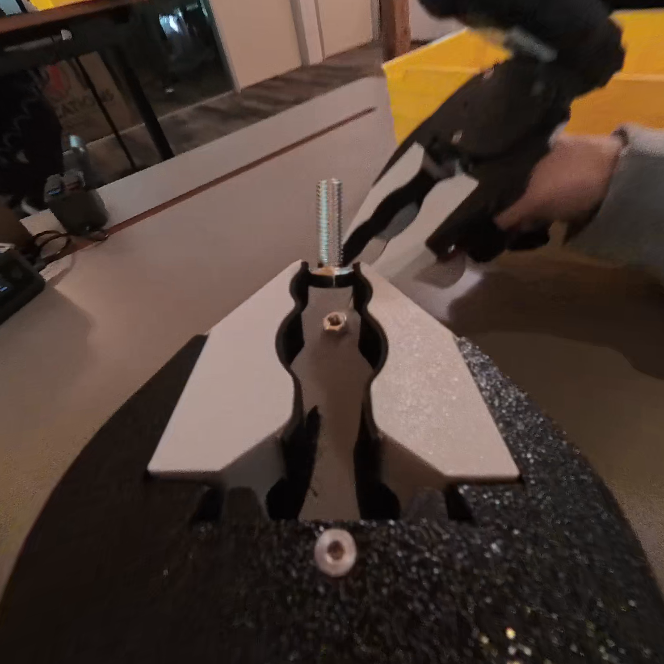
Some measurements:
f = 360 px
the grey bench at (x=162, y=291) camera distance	0.329 metres
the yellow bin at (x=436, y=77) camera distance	0.330 metres
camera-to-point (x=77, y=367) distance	0.278 metres
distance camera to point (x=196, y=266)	0.348 metres
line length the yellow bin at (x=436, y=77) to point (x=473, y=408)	0.374 metres
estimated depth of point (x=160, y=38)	3.010 metres
